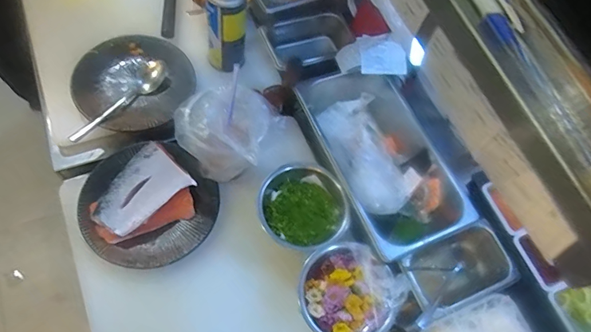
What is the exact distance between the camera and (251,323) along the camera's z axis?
604 millimetres

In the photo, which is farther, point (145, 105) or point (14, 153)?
point (14, 153)

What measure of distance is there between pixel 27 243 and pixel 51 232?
0.079m

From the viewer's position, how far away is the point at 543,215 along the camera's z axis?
236 mm

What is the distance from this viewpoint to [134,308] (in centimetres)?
58.0

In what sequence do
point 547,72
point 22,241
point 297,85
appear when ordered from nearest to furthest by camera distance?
point 547,72 < point 297,85 < point 22,241

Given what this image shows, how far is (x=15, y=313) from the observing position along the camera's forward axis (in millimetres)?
1341

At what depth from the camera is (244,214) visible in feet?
2.121

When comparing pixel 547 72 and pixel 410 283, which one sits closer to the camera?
pixel 547 72

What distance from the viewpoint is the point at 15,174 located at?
1.533 metres

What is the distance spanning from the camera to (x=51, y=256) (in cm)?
141.6

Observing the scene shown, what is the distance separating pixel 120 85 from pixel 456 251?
2.033 ft

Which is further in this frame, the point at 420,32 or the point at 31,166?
the point at 31,166

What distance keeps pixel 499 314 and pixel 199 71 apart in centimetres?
63.7

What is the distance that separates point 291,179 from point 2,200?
1.313 metres

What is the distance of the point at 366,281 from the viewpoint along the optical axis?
587 mm

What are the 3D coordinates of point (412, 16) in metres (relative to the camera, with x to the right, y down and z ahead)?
(0.081, -0.103, 0.294)

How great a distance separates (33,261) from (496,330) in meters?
1.409

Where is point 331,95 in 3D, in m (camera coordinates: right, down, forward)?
(0.065, -0.125, 0.755)

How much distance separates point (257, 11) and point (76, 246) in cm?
53.7

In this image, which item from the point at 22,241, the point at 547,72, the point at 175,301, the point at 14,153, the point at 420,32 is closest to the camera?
the point at 547,72

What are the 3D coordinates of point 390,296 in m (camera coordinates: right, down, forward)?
(0.129, 0.178, 0.576)

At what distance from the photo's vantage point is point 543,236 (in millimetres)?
240
